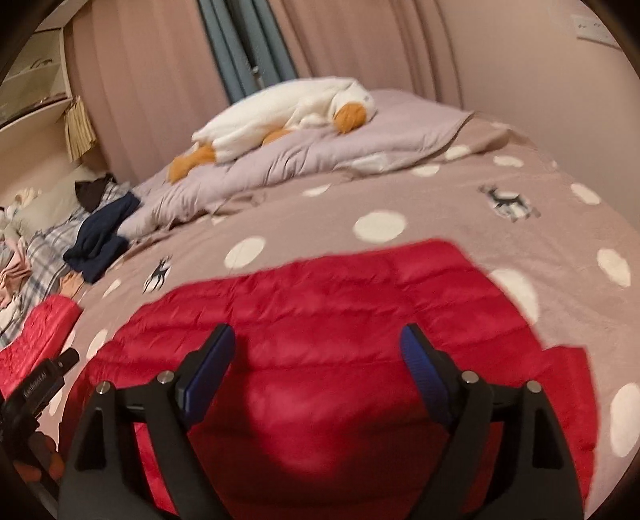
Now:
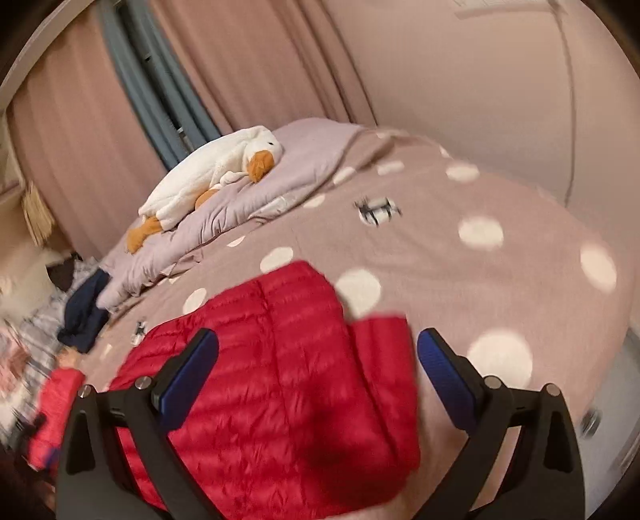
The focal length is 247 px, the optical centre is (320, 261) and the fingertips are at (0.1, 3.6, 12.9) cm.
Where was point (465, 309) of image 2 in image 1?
[614, 351]
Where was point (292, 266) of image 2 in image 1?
[436, 245]
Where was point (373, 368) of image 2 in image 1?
[568, 413]
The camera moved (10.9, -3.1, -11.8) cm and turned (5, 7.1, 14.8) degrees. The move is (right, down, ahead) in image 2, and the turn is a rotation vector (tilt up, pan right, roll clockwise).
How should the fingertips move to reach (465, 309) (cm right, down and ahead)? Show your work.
Match in image 1: (614, 351)
Lens distortion: too large to triangulate
Estimated depth: about 22.9 cm
Right of the camera: about 15.5 cm
Down from the camera: about 5.1 cm
Offset = (right, down, depth) - fingertips = (15.5, 5.1, 22.9) - (0.1, 3.6, 12.9) = (15.4, 1.5, 10.0) cm
Would the fingertips close on that exact spot? no
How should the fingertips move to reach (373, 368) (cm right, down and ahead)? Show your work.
Match in image 1: (568, 413)
Lens distortion: too large to triangulate
Estimated depth: about 18.6 cm
Right of the camera: about 4.3 cm
Down from the camera: about 8.8 cm
Offset = (right, down, depth) - fingertips = (4.3, 8.8, 18.6) - (0.1, 3.6, 12.9) = (4.2, 5.2, 5.7) cm
Would the fingertips close on that exact spot? no
